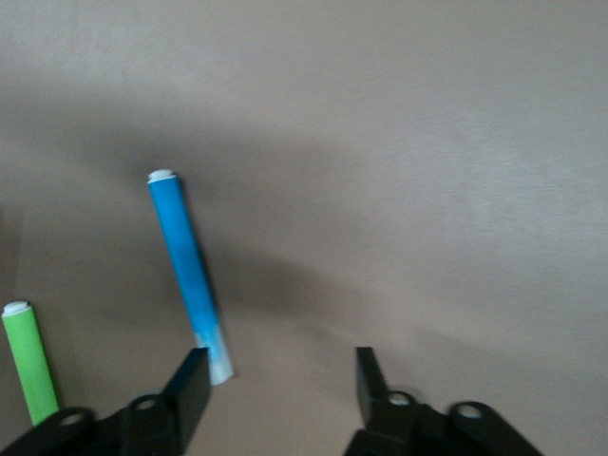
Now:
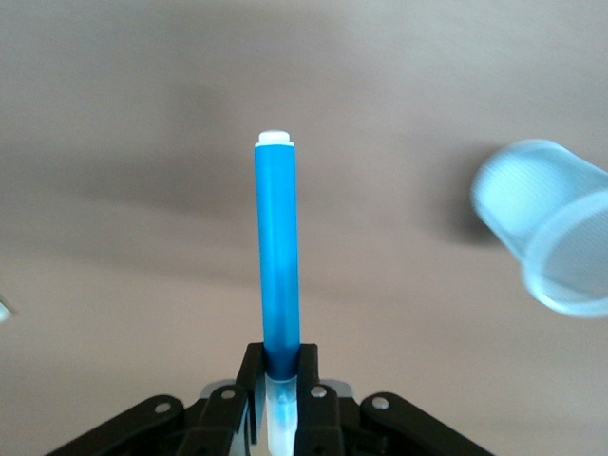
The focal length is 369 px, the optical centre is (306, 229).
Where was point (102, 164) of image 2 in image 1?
[328, 308]
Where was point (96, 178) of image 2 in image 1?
[310, 323]
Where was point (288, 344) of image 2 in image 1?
moved
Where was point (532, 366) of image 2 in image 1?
out of view
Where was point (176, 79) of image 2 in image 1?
[484, 228]
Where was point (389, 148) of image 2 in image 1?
out of view
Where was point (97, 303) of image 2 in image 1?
out of view
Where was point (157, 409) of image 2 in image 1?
on the gripper
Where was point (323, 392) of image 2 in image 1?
on the gripper
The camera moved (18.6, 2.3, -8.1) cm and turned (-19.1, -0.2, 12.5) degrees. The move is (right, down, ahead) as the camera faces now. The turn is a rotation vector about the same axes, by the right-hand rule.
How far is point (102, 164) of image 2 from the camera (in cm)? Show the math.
In image 1: (328, 308)
Lens distortion: small
With the camera's turn undone = (328, 308) rotated by (19.1, 0.2, -12.5) degrees = (332, 178)
Disparity in x = 332 − 102 = 230 px
Pixels from centre = 332 − 306 = 26 px
Depth = (focal length × move right − pixels from centre × move ahead) ÷ disparity = (369 × 18.6 − 26 × (-8.1)) ÷ 230 = (6863.4 − (-210.6)) ÷ 230 = 7074 ÷ 230 = 30.8 cm
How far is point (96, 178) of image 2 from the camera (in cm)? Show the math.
In image 1: (310, 323)
Lens distortion: small
With the camera's turn undone = (310, 323) rotated by (19.1, 0.2, -12.5) degrees = (318, 196)
Disparity in x = 318 − 96 = 222 px
Pixels from centre = 318 − 306 = 12 px
Depth = (focal length × move right − pixels from centre × move ahead) ÷ disparity = (369 × 18.6 − 12 × (-8.1)) ÷ 222 = (6863.4 − (-97.2)) ÷ 222 = 6960.6 ÷ 222 = 31.4 cm
